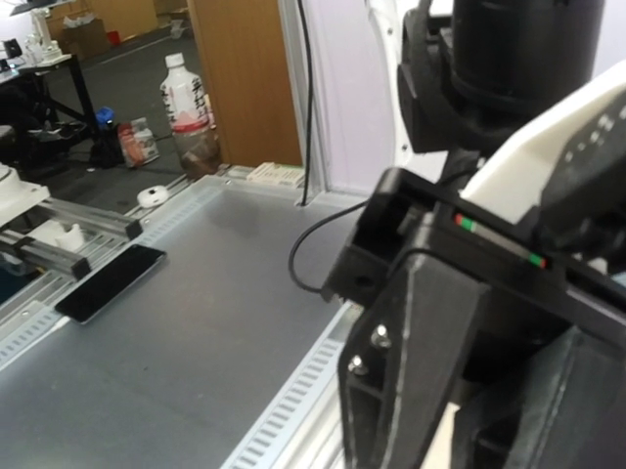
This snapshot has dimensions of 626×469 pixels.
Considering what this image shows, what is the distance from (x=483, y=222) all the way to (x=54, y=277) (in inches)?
28.02

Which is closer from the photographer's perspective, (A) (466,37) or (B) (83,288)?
(A) (466,37)

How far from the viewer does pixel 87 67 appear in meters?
5.608

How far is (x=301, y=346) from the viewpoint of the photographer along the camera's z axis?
522 millimetres

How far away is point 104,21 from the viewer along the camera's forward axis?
19.485 feet

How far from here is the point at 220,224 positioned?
2.506 feet

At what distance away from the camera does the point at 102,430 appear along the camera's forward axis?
0.453 meters

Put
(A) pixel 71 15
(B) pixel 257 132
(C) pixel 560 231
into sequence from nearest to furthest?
(C) pixel 560 231 < (B) pixel 257 132 < (A) pixel 71 15

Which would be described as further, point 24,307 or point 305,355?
point 24,307

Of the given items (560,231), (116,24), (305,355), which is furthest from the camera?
(116,24)

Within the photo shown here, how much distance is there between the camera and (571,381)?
0.111m

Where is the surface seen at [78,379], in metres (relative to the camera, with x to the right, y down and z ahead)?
(-0.256, 0.161, 0.515)

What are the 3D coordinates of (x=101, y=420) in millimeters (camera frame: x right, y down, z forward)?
(-208, 187, 463)

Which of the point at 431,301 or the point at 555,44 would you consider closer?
the point at 431,301

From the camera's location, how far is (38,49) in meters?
2.708

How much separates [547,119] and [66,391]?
1.785ft

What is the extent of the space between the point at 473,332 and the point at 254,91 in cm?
150.5

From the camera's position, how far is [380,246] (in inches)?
5.59

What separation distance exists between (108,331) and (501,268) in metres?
0.552

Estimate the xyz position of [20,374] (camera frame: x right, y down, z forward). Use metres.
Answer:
(-0.341, 0.166, 0.530)

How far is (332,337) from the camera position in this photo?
0.526 meters

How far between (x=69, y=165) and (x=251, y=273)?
3.225 metres

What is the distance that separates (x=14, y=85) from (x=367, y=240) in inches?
143.31
